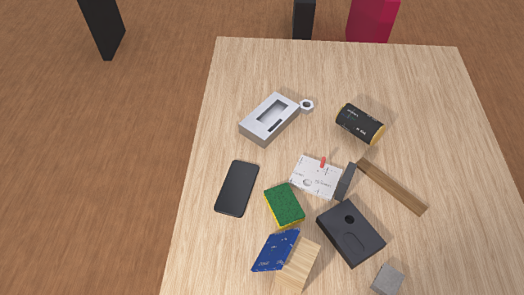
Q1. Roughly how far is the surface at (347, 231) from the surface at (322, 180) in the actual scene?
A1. 14.4 cm

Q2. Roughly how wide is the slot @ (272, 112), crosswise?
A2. 3.9 cm

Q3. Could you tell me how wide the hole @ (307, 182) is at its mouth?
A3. 2.3 cm

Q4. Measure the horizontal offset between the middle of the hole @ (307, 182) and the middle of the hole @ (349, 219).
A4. 13.5 cm

